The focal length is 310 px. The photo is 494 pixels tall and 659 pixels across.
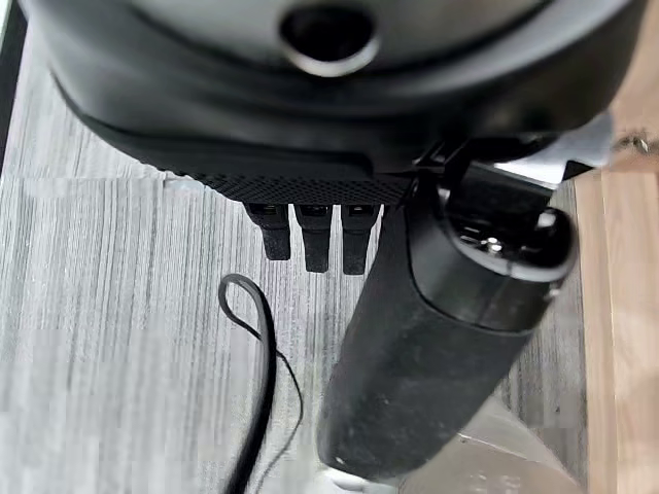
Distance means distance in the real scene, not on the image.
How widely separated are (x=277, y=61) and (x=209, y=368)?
645 millimetres

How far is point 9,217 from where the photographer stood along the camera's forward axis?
2.093 ft

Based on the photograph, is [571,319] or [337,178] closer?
[337,178]

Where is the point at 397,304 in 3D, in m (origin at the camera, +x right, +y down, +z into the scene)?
(0.014, 0.012, 0.081)

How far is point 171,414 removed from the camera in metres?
0.583

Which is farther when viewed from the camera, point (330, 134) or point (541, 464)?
point (541, 464)

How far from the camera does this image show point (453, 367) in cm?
8.2

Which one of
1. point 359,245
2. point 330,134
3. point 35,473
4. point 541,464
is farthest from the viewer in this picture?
point 35,473

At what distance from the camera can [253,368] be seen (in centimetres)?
59.6

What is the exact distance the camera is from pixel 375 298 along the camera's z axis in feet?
0.299

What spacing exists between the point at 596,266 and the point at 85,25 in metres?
0.757

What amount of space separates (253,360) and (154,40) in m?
0.616

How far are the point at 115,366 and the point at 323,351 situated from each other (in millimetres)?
396

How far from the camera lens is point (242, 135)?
5.9cm

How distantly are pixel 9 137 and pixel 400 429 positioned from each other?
0.989 m

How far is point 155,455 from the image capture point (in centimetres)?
57.3

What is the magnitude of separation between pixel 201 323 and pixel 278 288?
0.530ft

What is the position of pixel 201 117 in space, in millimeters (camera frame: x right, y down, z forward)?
(-26, -25, 56)

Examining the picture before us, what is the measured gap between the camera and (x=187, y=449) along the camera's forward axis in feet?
1.889

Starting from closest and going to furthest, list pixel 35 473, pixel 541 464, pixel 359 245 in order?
pixel 359 245 → pixel 541 464 → pixel 35 473

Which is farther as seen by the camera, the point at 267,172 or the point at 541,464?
the point at 541,464

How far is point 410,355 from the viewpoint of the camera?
0.277 feet

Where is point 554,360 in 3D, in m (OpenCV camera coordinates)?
(0.410, 0.199, 0.609)
